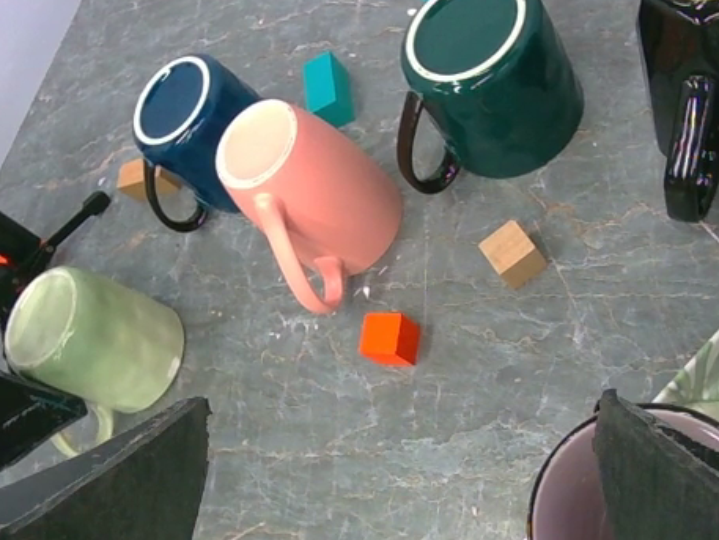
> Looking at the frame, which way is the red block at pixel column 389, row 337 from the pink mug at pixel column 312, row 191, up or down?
down
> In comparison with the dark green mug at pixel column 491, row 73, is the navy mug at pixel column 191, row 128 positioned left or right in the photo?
left
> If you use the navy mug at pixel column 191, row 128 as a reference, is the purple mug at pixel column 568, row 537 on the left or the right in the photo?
right
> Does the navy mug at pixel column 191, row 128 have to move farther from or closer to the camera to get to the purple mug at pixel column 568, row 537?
closer
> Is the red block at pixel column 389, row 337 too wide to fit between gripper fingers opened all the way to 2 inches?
no
